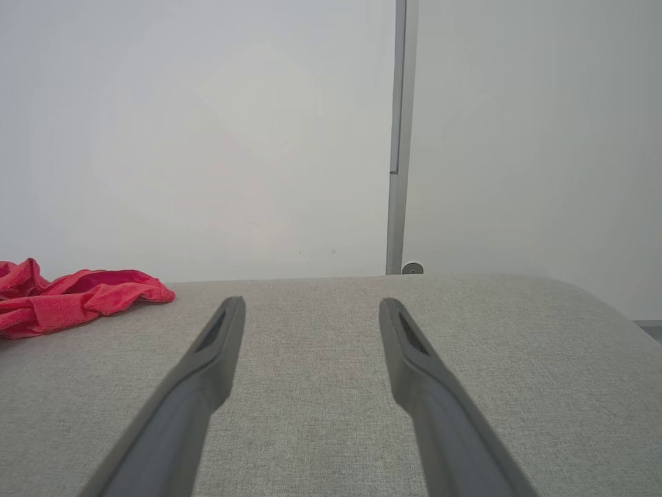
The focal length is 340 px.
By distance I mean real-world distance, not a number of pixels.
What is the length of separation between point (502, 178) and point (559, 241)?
0.642 ft

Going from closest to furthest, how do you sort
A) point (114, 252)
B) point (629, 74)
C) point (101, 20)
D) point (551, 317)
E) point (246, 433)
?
point (246, 433) < point (551, 317) < point (101, 20) < point (629, 74) < point (114, 252)

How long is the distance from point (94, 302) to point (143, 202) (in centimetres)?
29.5

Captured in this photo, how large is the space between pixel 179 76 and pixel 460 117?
1.434ft

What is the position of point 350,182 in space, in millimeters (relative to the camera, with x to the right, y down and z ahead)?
(32, -111, 577)

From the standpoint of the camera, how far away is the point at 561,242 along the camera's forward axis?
0.683 meters

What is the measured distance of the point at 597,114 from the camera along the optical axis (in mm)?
553

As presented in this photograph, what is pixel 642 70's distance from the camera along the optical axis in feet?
1.709

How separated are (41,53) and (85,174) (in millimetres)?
190

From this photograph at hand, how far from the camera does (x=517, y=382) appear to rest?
0.272m

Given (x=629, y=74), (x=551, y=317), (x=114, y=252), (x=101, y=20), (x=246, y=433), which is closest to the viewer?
(x=246, y=433)

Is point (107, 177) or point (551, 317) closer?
point (551, 317)

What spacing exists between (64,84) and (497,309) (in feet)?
2.190

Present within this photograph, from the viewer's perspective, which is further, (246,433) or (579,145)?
(579,145)

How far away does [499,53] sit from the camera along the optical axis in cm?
50.9

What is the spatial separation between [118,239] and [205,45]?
1.257 ft

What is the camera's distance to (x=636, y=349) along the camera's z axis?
321 millimetres

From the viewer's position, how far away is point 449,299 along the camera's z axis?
0.382 metres

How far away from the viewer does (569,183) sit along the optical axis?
2.002 feet

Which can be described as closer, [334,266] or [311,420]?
[311,420]

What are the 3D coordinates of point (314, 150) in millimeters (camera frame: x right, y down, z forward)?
(-27, -159, 553)

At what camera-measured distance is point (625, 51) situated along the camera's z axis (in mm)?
510

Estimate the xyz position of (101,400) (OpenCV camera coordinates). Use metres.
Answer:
(-0.177, 0.117, 0.246)
